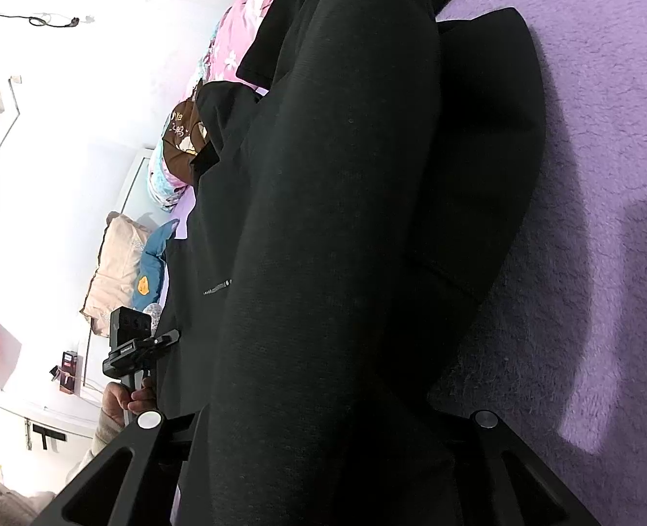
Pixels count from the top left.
Q: Out of the spot at pixel x=114, y=325 and the spot at pixel x=194, y=27, which is closer in?
A: The spot at pixel x=114, y=325
Q: How far is the spot at pixel x=75, y=169 from me, looking through this camera?
A: 131.1cm
Q: What distance separates the spot at pixel x=164, y=66 from the spot at pixel x=194, y=27?
A: 28.2cm
